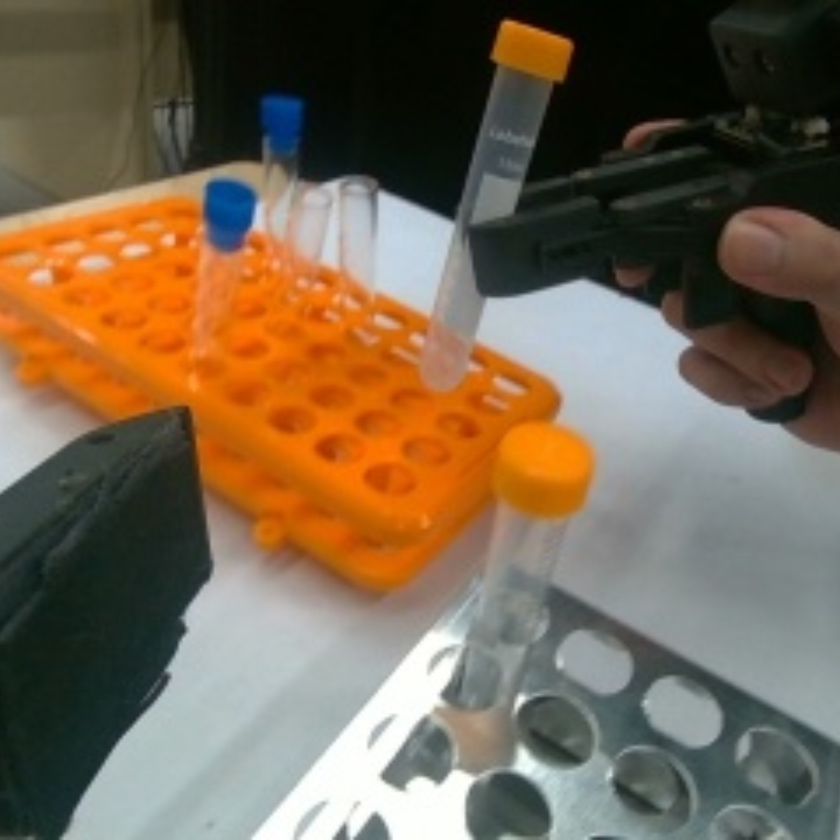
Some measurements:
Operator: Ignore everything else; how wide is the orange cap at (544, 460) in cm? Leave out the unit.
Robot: 2.1
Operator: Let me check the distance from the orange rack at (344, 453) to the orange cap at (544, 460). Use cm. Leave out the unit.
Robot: 13.7
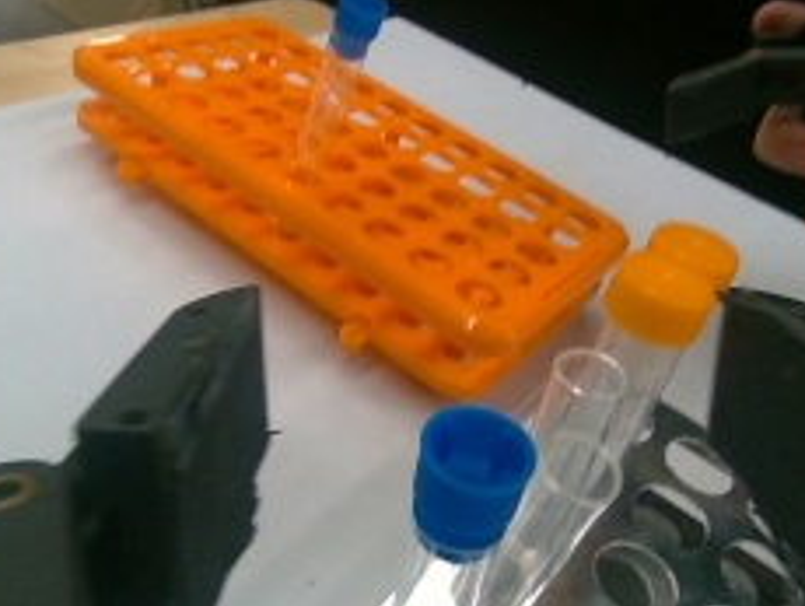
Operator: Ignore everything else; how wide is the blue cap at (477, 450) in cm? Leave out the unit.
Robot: 1.4
